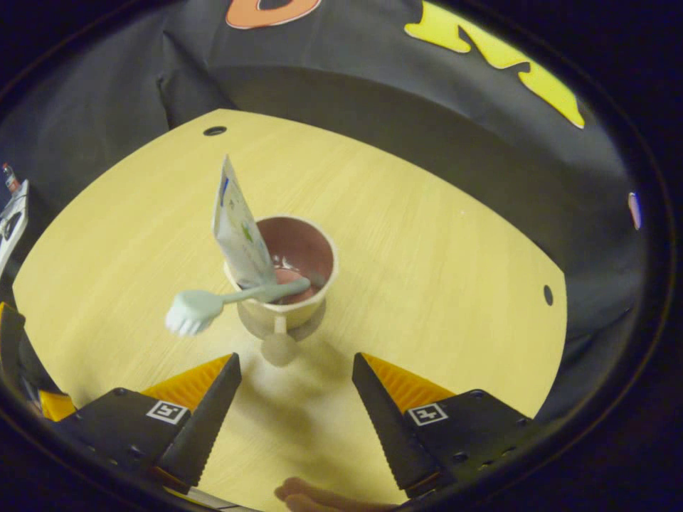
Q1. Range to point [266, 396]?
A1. Approximately 186 millimetres.

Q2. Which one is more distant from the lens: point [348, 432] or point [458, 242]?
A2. Point [458, 242].

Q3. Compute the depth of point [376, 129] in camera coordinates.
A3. Approximately 420 millimetres.

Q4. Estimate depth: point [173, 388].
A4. Approximately 74 millimetres.

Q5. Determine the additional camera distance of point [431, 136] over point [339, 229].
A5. Approximately 52 millimetres.

